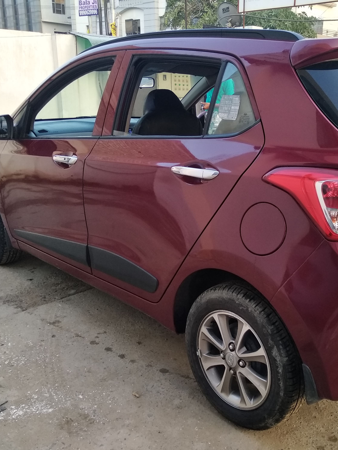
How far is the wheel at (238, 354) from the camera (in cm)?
175.3
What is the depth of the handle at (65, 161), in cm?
237.3
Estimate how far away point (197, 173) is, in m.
1.653
